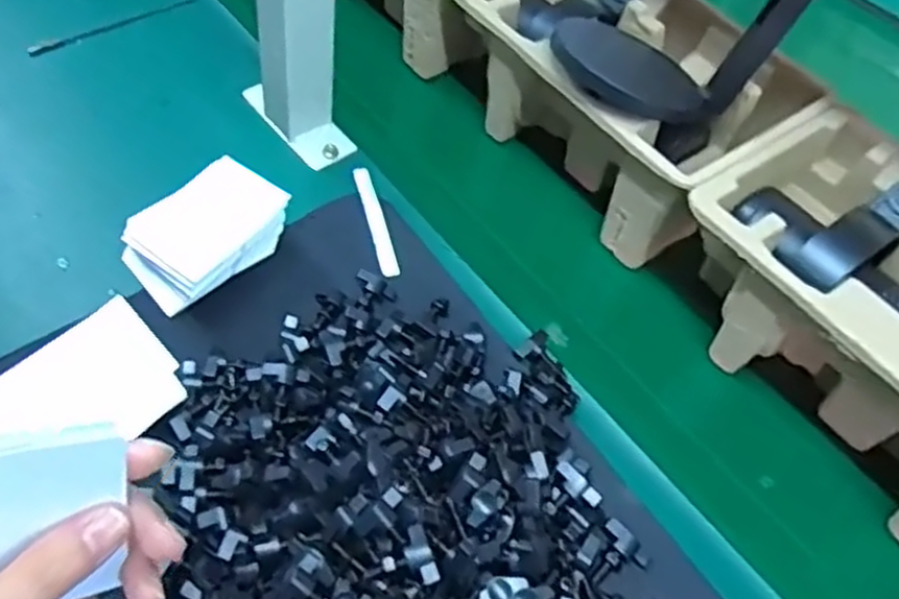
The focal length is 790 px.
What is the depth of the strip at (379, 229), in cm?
54.4
